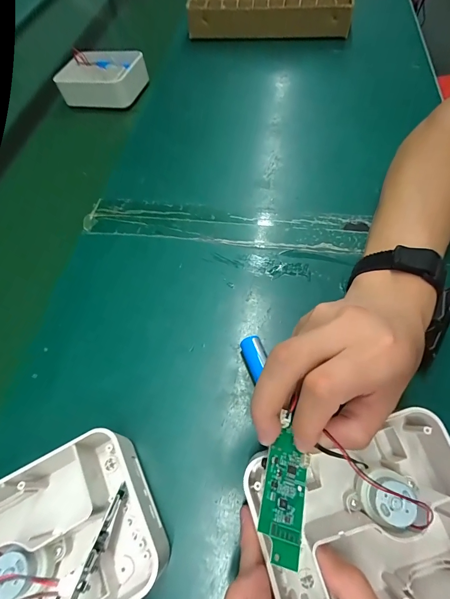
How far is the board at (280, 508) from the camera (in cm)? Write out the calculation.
Edge pixels: (288, 427), (277, 566)
Physical size ~ 7.2 cm
Apparent size = sqrt((288 - 277)**2 + (566 - 427)**2) = 139 px
Focal length ~ 320 px
Distance from the camera = focal length * physical size / apparent size = 320 * 7.2 / 139 = 16.6 cm
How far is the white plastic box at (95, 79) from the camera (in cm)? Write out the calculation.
Edge pixels: (53, 80), (149, 79)
Physical size ~ 16.1 cm
Apparent size = sqrt((149 - 53)**2 + (80 - 79)**2) = 96 px
Distance from the camera = focal length * physical size / apparent size = 320 * 16.1 / 96 = 53.7 cm
